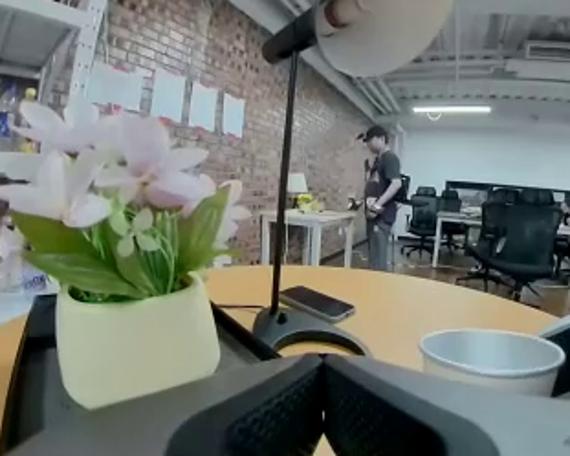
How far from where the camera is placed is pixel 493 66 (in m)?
2.422

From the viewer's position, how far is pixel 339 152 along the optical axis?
3.592m

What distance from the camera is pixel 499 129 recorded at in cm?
354.6

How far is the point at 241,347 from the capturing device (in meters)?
0.251

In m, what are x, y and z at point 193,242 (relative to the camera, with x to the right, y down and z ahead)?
(-0.071, 0.011, 0.210)

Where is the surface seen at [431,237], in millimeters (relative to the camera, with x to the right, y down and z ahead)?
(2337, 159, 4038)

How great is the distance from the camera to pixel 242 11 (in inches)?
70.71

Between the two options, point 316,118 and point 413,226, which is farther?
point 413,226

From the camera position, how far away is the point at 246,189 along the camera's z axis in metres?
2.158

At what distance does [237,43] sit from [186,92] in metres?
0.652

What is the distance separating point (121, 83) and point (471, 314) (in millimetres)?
1710

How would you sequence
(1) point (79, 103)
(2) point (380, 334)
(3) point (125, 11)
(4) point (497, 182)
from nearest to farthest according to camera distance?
(1) point (79, 103)
(2) point (380, 334)
(3) point (125, 11)
(4) point (497, 182)

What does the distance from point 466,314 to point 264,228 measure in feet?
6.396

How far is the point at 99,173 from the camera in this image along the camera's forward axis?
0.123m

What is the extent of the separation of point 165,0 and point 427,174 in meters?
4.459

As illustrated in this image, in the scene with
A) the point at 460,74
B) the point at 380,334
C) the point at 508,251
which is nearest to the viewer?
the point at 380,334

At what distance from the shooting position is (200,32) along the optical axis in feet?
5.087

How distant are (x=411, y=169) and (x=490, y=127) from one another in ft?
5.025

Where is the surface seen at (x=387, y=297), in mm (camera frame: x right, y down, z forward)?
(217, 151, 556)

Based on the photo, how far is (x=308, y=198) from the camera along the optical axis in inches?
101.85

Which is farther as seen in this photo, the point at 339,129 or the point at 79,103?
the point at 339,129

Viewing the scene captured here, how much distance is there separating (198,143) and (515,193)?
9.076 feet

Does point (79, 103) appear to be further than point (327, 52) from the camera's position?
No
